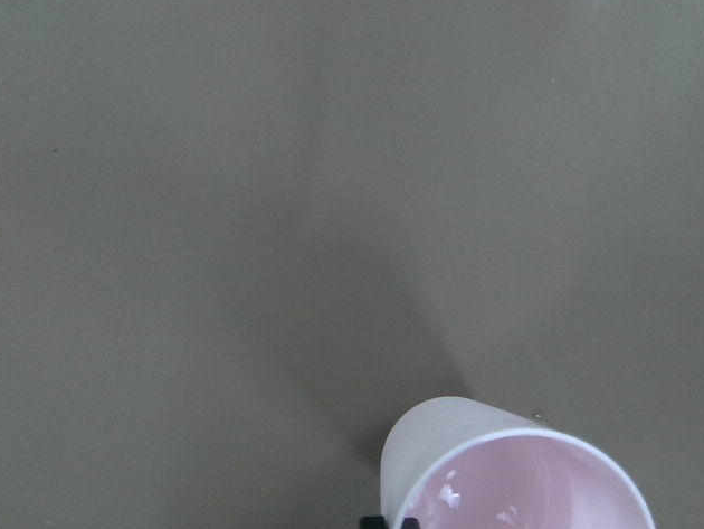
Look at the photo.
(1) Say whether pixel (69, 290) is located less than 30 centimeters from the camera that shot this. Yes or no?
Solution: yes
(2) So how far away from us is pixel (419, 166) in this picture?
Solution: It's about 23.8 centimeters away.
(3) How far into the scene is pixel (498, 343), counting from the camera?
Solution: I'd estimate 23.7 centimeters.
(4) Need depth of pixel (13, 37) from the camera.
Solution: The depth is 23.3 centimeters.
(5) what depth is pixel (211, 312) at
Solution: Somewhere near 23.3 centimeters.
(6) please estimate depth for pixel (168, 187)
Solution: The camera is 23.4 centimeters from pixel (168, 187).
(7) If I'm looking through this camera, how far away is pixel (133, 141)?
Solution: Roughly 23.4 centimeters from the viewpoint.
